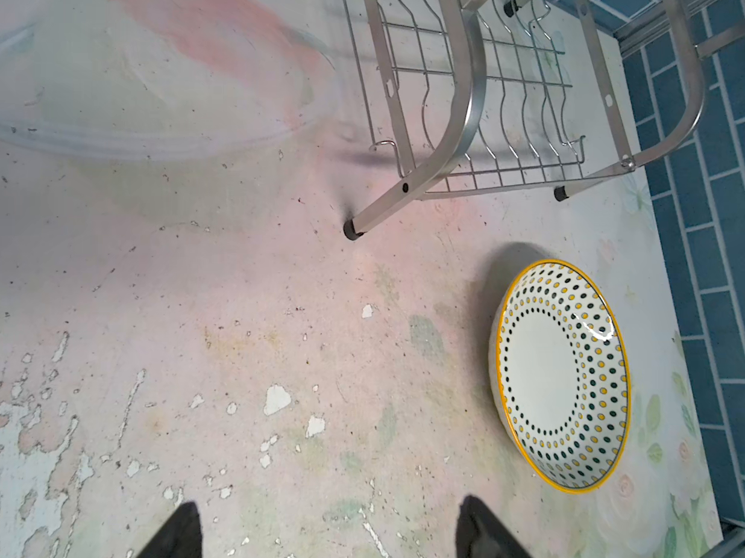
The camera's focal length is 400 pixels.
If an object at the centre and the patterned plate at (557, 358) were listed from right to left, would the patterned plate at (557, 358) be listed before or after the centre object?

before

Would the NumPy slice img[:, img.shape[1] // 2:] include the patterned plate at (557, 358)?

yes

